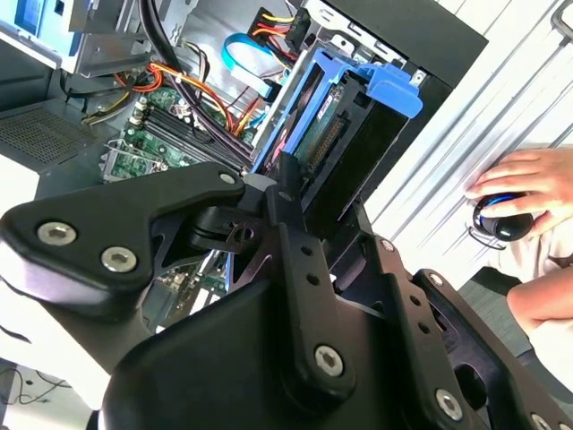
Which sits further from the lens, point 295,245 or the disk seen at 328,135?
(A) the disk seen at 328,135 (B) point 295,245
(A)
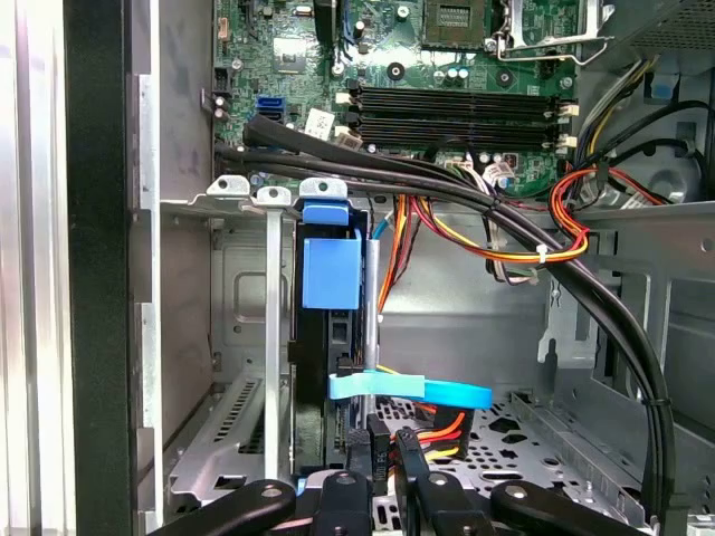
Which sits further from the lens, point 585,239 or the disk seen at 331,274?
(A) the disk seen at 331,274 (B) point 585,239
(B)
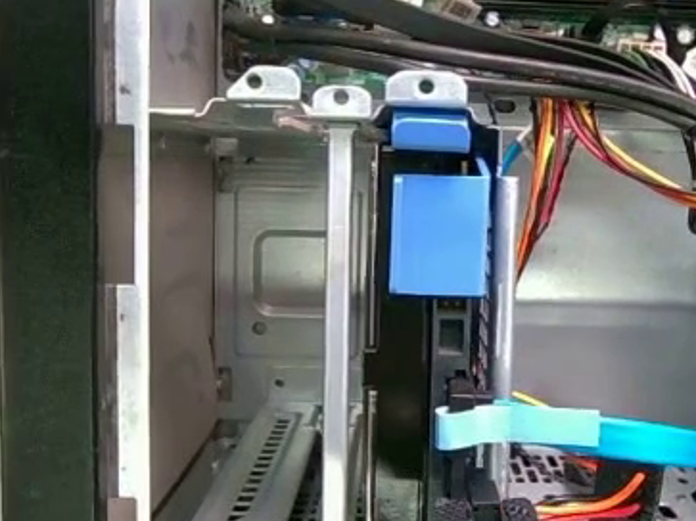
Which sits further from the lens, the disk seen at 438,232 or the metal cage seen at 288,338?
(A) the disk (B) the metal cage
(B)
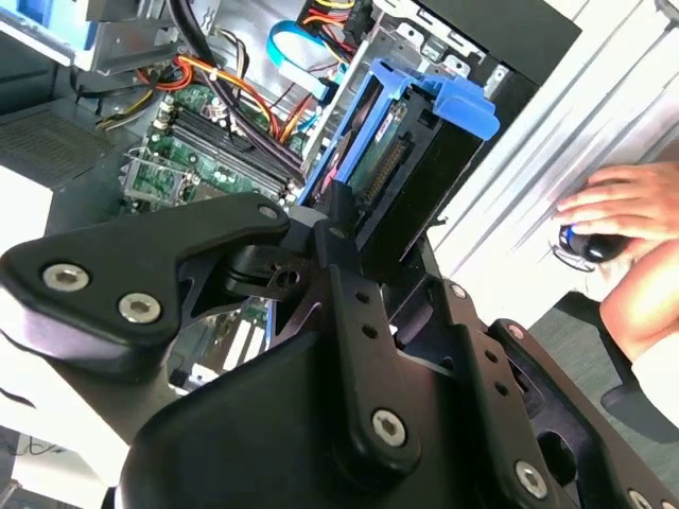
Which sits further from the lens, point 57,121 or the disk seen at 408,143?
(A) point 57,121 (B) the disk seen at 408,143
(A)
